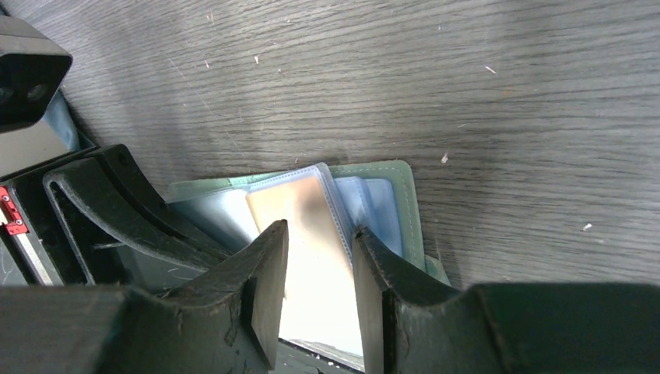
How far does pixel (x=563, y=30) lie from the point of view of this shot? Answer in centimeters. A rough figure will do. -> Approx. 9 cm.
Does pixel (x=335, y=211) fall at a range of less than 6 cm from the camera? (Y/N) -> N.
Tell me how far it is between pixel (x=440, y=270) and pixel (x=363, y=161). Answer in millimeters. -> Approx. 55 mm.
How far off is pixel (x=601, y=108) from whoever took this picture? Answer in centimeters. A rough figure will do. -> Approx. 10 cm.
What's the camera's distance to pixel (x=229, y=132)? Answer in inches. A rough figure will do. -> Approx. 7 in.
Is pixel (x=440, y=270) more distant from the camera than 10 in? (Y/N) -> N.
